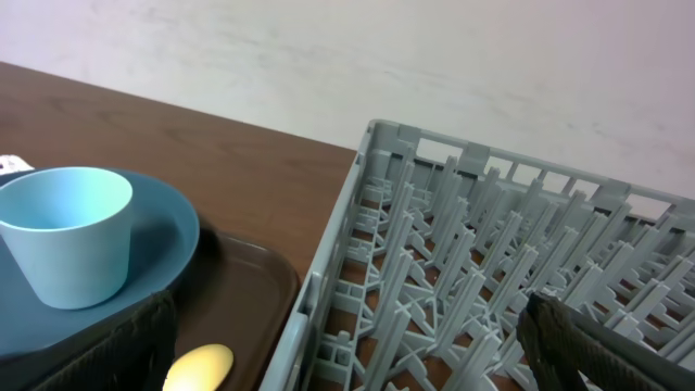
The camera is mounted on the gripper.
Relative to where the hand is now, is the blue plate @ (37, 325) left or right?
Left
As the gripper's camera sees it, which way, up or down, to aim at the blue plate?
Down
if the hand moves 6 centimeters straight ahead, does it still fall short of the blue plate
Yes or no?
Yes
